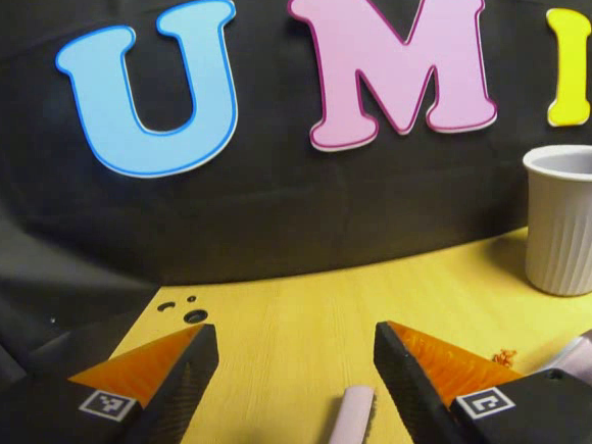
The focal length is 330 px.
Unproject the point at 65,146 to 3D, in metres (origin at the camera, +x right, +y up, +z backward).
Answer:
(-0.399, 0.134, -0.449)

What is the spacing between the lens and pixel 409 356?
0.109 metres

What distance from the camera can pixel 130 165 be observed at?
474mm

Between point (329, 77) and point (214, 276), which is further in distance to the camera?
point (214, 276)

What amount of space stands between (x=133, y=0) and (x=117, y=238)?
0.477 metres

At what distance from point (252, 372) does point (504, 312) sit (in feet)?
1.257

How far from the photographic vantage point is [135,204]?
51.7 centimetres

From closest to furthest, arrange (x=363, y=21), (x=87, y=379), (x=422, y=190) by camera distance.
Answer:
1. (x=87, y=379)
2. (x=363, y=21)
3. (x=422, y=190)

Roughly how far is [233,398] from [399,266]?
39.9cm

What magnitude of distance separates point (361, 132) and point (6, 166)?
68.4cm

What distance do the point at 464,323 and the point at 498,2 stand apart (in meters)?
0.611

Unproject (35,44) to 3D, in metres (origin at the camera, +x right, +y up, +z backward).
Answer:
(-0.459, 0.330, -0.347)

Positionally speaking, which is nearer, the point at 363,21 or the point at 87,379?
the point at 87,379

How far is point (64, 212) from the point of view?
514 millimetres

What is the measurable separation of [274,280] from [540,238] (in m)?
0.501

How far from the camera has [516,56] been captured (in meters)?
0.416

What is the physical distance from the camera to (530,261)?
1.483ft

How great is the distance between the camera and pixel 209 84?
42.2cm

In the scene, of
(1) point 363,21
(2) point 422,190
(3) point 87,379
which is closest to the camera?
(3) point 87,379

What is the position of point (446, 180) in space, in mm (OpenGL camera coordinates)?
(268, 77, -532)

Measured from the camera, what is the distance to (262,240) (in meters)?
0.571

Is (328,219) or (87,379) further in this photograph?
(328,219)

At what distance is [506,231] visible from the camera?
0.589 metres
